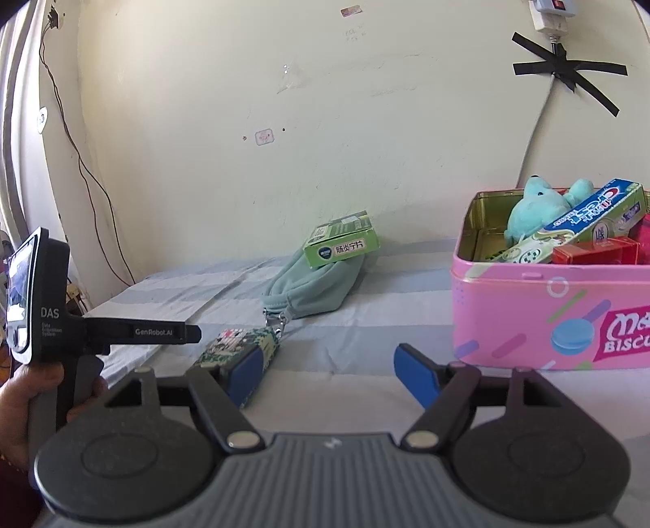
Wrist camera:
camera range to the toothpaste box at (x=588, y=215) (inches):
7
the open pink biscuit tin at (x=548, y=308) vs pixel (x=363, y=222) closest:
open pink biscuit tin at (x=548, y=308)
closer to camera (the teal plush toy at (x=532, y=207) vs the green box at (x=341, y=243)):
teal plush toy
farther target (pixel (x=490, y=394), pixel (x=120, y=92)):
pixel (x=120, y=92)
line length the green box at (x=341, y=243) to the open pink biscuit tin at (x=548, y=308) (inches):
9
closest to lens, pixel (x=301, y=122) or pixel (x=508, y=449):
pixel (x=508, y=449)
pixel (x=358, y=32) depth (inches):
13
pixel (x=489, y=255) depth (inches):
13
